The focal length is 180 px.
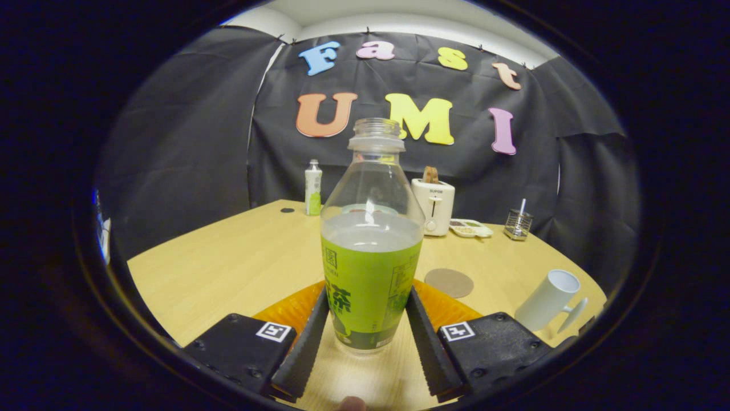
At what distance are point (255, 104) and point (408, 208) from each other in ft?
3.45

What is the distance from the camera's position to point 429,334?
0.224 ft

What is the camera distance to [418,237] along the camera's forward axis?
0.328ft

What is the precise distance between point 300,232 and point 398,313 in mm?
405

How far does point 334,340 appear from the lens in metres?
0.15

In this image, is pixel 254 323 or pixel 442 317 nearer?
pixel 254 323

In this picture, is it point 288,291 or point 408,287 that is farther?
point 288,291

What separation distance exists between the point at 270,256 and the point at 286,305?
0.27 meters

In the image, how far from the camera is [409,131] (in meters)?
0.74

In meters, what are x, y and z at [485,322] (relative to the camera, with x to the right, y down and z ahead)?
(0.059, 0.067, 0.061)

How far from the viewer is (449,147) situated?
727mm

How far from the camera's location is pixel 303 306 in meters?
0.10

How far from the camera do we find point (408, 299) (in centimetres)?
12.1

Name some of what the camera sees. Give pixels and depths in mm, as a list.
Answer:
- uncapped juice bottle (369,268): 90 mm
- coaster (449,282): 284 mm
- desk (228,268): 236 mm

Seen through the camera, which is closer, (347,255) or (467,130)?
(347,255)

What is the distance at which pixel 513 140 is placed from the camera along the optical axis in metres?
0.66

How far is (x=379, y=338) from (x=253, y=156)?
970 mm

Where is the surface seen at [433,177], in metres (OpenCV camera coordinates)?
(0.196, -0.111, 0.542)
